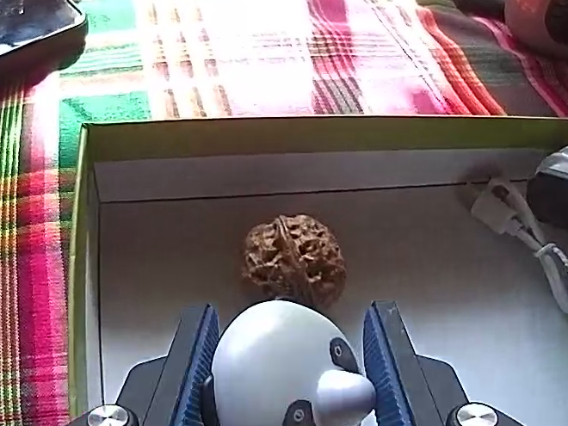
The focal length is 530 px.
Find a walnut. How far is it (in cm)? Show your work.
Pixel: (295, 259)
Opposite edges: (244, 246), (345, 270)
Span in the image = sqrt((345 - 244)**2 + (270 - 246)**2) = 104 px
True span ~ 2.7 cm
Depth = focal length * true span / span in the image = 530 * 2.7 / 104 = 13.8 cm
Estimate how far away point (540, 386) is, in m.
0.15
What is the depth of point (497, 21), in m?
0.30
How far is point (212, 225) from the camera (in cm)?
16.5
